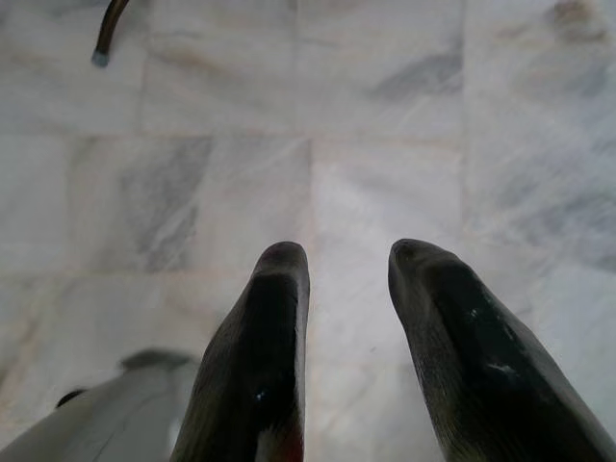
> how far away is the spot at pixel (115, 149) from the camera in this shot
A rough figure will do. Spell it out.
Seventy-nine centimetres
> I need to know if the spot at pixel (519, 255) is closer than 100 centimetres to the camera. Reply YES or NO.
YES
> What is the true 3D distance from the spot at pixel (166, 67) to the spot at pixel (539, 79)? A rough figure will do. Spell it out.
Eighty centimetres
> Estimate the camera's range to the spot at pixel (539, 79). A rough figure will do. Spell it out.
Eighty-three centimetres
